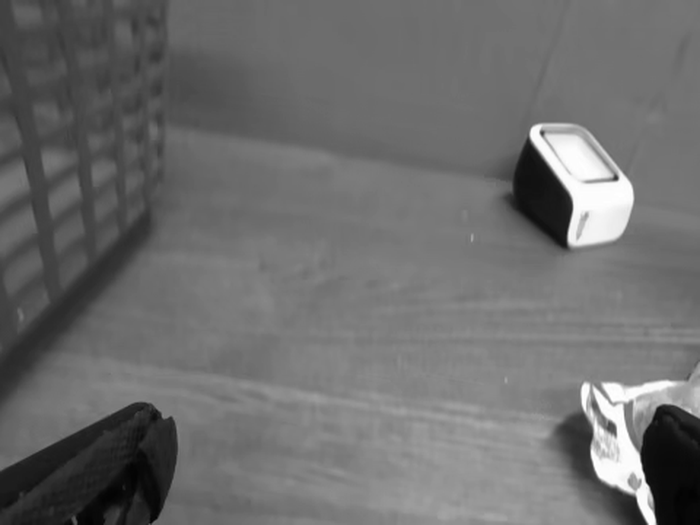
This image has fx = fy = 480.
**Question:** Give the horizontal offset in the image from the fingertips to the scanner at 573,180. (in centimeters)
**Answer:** Right by 17.8cm.

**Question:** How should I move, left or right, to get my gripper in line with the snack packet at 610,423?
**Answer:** Right.

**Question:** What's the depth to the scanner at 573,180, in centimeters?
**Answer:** Roughly 46.6cm.

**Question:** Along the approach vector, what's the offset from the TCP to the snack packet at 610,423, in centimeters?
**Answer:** Roughly 13.0cm.

